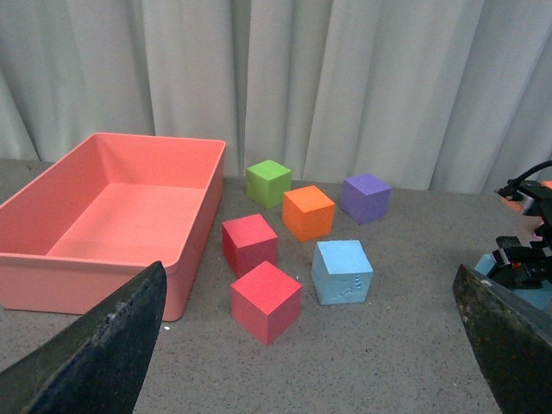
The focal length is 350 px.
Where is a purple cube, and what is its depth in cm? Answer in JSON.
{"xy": [365, 194], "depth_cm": 57.8}
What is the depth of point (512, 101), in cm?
60.8
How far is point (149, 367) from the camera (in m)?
0.363
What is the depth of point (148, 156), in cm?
63.7
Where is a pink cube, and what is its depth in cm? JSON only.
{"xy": [265, 297], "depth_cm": 38.0}
